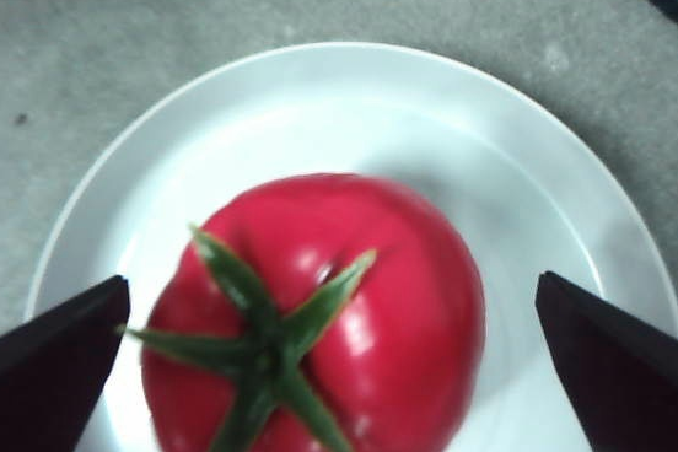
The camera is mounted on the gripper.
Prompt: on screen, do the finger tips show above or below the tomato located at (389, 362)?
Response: Above.

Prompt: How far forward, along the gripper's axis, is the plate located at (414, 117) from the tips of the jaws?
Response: 6.4 centimeters.

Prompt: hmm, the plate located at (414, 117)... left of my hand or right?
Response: Right.

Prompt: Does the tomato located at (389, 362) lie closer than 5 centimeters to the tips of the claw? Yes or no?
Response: Yes.

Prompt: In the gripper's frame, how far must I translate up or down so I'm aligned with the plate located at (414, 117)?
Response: Up by 2.1 centimeters.

